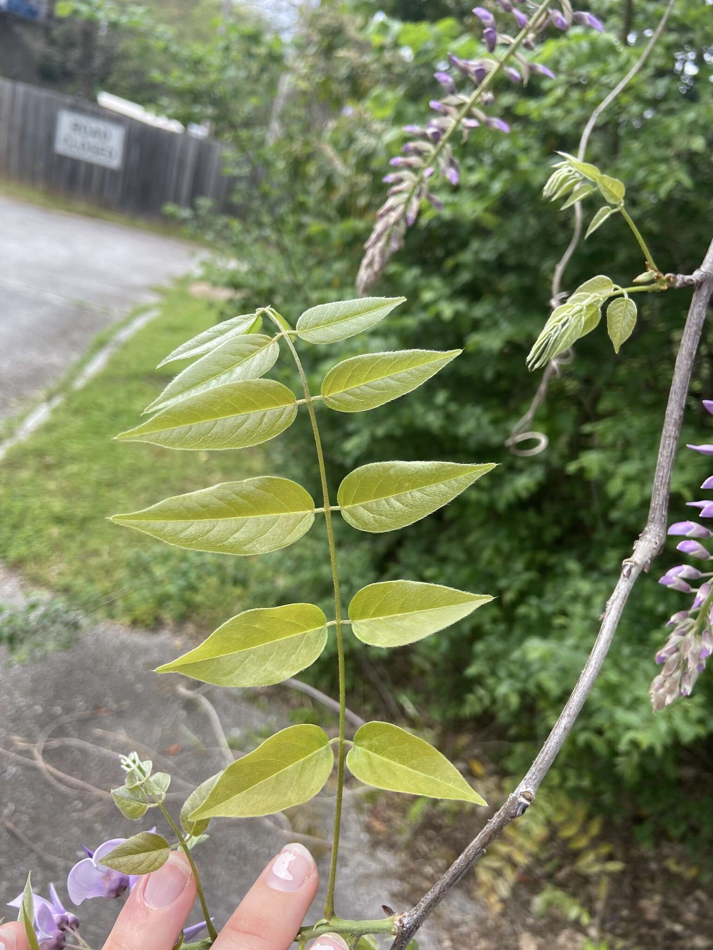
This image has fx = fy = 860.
How far away does the green leaflet at (229, 517) sit from the point where this was shot? Reply in plain English.
The distance between the lens and the green leaflet at (229, 517) is 7.2 in.
Say the depth of the green stem at (339, 628). Reply in plain English.
The green stem at (339, 628) appears at a camera distance of 8.0 in.
Please report the distance between the lens and pixel (247, 774). Reply in plain English.
Pixel (247, 774) sits 7.0 in from the camera.
need distance the green stem at (339, 628) to the green leaflet at (229, 517)
Reply in plain English.
The distance from the green stem at (339, 628) to the green leaflet at (229, 517) is 1.6 in.
What distance is pixel (394, 743) from the camera at? Reply in plain English.
The distance between the lens and pixel (394, 743) is 7.5 in.
